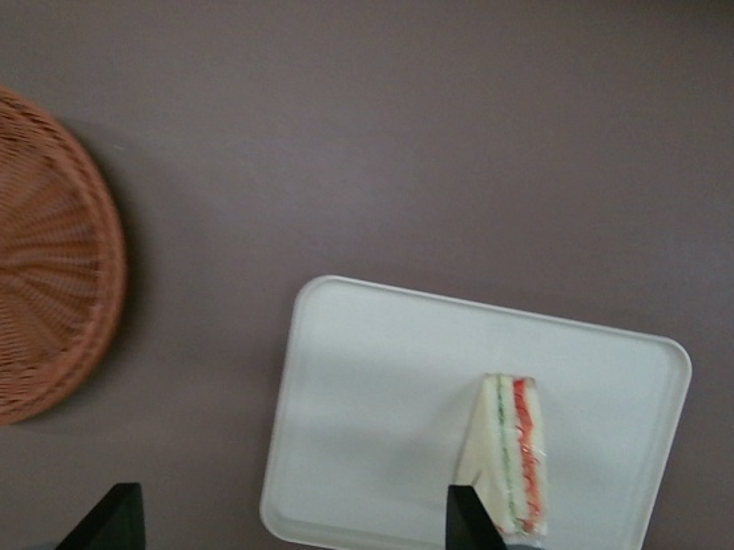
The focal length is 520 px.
<question>Say how the jaws should travel, in their own frame, to arrive at the basket at pixel (x=0, y=253). Report lengths in inches.</question>
<answer>left 11.5in; up 2.6in; forward 12.6in</answer>
<question>Figure out the distance from the fingertips to the tray at pixel (x=361, y=397). Report lengths in inches.</question>
<answer>approximately 13.1in</answer>
